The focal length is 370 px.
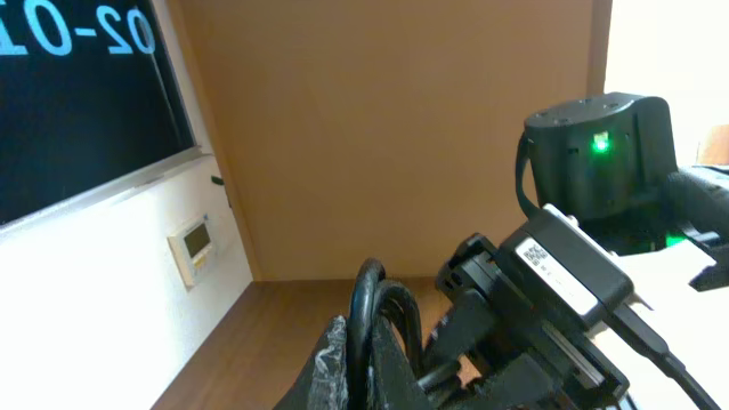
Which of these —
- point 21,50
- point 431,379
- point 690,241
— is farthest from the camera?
point 21,50

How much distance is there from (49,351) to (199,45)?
65.9 centimetres

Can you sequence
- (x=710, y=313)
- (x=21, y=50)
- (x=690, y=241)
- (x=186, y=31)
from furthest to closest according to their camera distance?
(x=186, y=31)
(x=710, y=313)
(x=21, y=50)
(x=690, y=241)

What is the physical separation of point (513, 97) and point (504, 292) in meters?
0.66

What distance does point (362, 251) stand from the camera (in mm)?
965

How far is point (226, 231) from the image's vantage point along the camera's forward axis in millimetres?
948

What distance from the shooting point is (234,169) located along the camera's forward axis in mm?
950

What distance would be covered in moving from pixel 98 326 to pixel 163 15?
67.2 cm

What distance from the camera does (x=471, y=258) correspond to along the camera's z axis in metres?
0.20

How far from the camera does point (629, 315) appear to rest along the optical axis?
0.442 feet

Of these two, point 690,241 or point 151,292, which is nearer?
point 690,241

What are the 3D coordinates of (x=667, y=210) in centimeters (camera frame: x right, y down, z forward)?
(17.7, 0.3, 21.3)

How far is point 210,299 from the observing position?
0.87m

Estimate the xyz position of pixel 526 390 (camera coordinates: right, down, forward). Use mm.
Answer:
(73, 84, 166)

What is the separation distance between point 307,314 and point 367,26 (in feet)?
2.13

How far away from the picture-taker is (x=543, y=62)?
28.17 inches

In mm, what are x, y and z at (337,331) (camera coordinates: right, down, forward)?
(-6, 28, 81)

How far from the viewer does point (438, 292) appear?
2.862 ft

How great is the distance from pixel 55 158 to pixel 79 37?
23.3cm

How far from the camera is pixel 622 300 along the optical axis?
0.416 ft

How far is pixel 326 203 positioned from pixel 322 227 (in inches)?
2.74

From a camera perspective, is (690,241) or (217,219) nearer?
(690,241)

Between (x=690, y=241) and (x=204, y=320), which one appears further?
(x=204, y=320)
